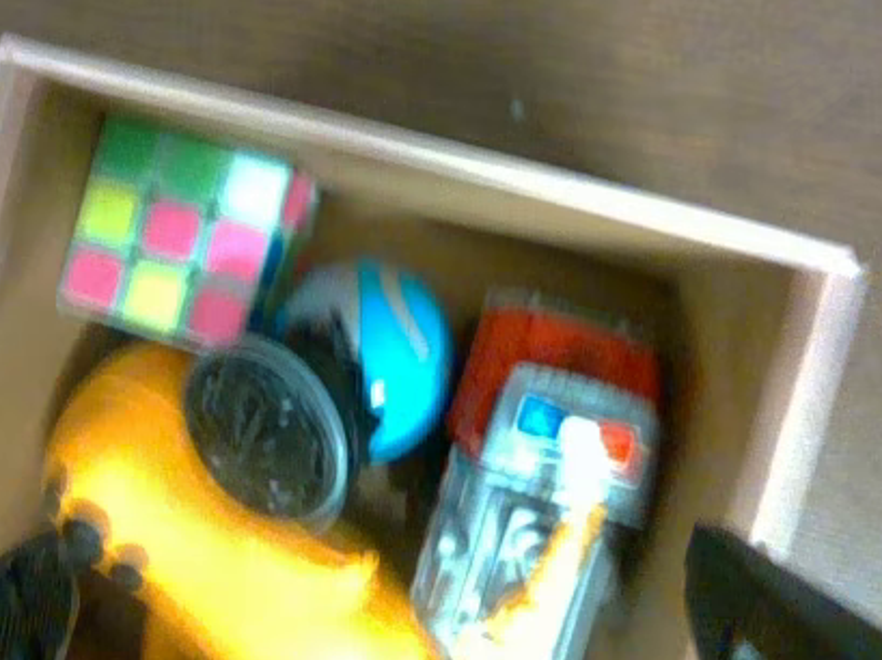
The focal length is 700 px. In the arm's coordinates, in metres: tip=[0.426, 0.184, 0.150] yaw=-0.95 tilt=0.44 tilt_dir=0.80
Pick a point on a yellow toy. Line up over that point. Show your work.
Yellow toy: pixel (283, 613)
Going straight down, the gripper lands at: (392, 439)
Offset right in the image ~ -0.030 m
Offset up in the image ~ -0.049 m
Image right, in the arm's axes = (cos(yaw), sin(yaw)) = (cos(-0.95), sin(-0.95)) = (0.582, -0.813)
Image up, in the arm's axes = (-sin(yaw), cos(yaw)) = (0.813, 0.582)
Move = offset right * image right + offset up * image up = -0.030 * (0.582, -0.813) + (-0.049) * (0.813, 0.582) = (-0.057, -0.004) m
Target = tip + move = (0.426, 0.184) + (-0.057, -0.004) = (0.369, 0.180) m
Length of the move = sqrt((-0.057)**2 + (-0.004)**2) = 0.057 m
Lined up already (within 0.02 m)? 0.057 >= 0.02, so no
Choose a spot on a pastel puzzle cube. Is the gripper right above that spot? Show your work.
Pastel puzzle cube: pixel (197, 208)
Going straight down, the gripper lands at: (392, 439)
Offset right in the image ~ -0.055 m
Offset up in the image ~ 0.064 m
Image right, in the arm's axes = (cos(yaw), sin(yaw)) = (cos(-0.95), sin(-0.95)) = (0.582, -0.813)
Image up, in the arm's axes = (-sin(yaw), cos(yaw)) = (0.813, 0.582)
Move = offset right * image right + offset up * image up = -0.055 * (0.582, -0.813) + 0.064 * (0.813, 0.582) = (0.020, 0.082) m
Target = tip + move = (0.426, 0.184) + (0.020, 0.082) = (0.446, 0.266) m
Length of the move = sqrt(0.020**2 + 0.082**2) = 0.084 m
Lined up (within 0.02 m)? 0.084 >= 0.02, so no
